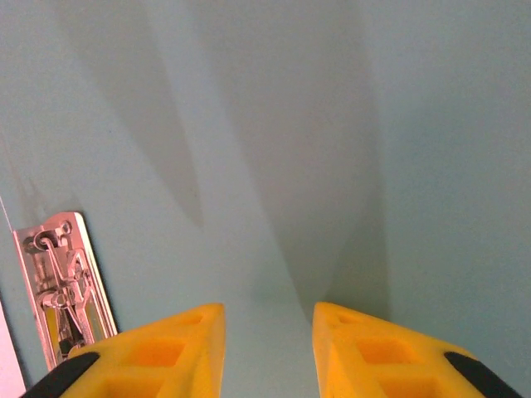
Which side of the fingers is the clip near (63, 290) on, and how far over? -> left: 84 mm
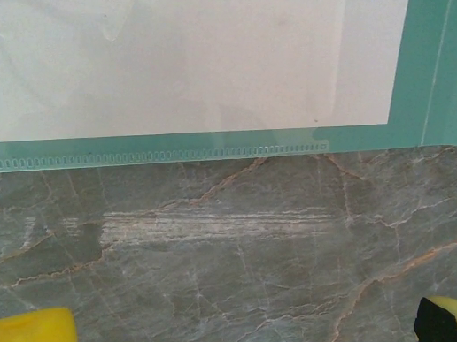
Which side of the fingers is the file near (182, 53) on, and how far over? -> left: 20 mm
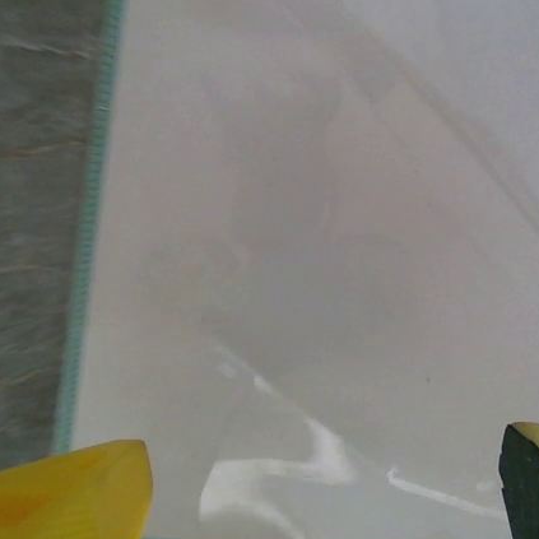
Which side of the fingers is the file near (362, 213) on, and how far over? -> right: 9 mm
